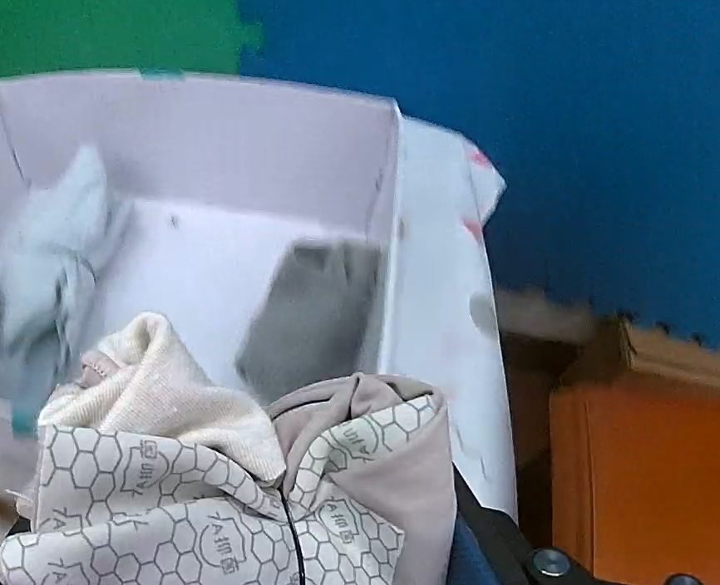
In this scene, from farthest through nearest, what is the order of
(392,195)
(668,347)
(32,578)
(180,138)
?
(668,347), (180,138), (392,195), (32,578)

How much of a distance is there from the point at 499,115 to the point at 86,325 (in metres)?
0.410

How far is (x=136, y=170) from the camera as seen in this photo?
34.5cm

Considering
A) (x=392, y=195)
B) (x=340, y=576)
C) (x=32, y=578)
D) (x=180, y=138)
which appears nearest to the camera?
(x=32, y=578)

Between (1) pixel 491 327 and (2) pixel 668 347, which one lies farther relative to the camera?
(2) pixel 668 347

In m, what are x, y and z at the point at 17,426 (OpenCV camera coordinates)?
(-0.131, 0.051, 0.161)

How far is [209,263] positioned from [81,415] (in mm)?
276

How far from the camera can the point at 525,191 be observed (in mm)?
538

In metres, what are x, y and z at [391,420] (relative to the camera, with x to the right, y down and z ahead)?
(0.006, 0.024, 0.094)

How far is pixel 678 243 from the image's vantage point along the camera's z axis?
557 millimetres

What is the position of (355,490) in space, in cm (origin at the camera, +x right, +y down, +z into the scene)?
(0.0, 3.6, 8.9)

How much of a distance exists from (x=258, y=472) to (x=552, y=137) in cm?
49.1

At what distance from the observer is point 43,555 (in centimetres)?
5.8

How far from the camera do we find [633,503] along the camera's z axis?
0.251m

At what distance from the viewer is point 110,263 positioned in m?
0.328

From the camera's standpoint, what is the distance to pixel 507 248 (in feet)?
1.987

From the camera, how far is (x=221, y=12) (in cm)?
40.9

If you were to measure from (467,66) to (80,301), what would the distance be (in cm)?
38.1

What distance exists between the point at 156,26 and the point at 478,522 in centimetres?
49.3

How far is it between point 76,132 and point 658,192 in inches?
22.76

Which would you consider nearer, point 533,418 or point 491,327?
point 491,327

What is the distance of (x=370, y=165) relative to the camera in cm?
32.7

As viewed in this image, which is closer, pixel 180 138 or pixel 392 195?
pixel 392 195
